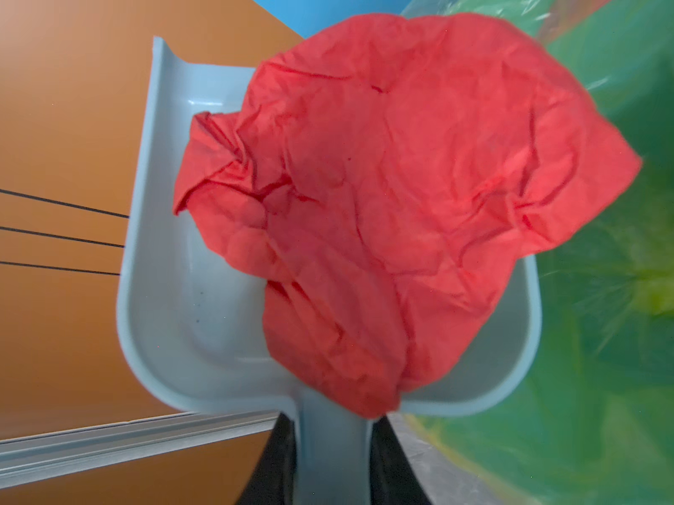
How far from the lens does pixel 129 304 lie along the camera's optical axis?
0.078 metres

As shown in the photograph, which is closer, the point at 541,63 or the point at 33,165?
the point at 541,63

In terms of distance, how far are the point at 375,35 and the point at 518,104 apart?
0.155ft

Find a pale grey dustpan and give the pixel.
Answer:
[182,306]

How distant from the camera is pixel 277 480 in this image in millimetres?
67

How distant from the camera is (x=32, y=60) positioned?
0.187 meters

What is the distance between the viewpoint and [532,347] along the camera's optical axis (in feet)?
0.262

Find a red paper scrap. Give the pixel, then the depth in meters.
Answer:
(397, 197), 0.082 meters

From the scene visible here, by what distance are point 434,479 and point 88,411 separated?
20.38 inches

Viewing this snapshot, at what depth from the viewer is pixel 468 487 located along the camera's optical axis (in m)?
0.349

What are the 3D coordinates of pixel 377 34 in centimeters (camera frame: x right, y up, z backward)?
(1.3, 6.5, -8.9)

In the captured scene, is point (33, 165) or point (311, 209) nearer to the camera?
point (311, 209)

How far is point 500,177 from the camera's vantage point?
7.6cm

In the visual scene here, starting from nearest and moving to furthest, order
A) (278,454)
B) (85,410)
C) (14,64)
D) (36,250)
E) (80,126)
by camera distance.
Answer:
(278,454)
(14,64)
(80,126)
(36,250)
(85,410)

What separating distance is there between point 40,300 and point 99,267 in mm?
72

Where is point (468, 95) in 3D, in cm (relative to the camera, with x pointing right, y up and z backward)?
(3.8, 4.2, -8.1)

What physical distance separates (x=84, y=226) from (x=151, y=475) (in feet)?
1.463

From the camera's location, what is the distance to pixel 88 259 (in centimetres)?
28.1

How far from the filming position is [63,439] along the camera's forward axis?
0.435 metres
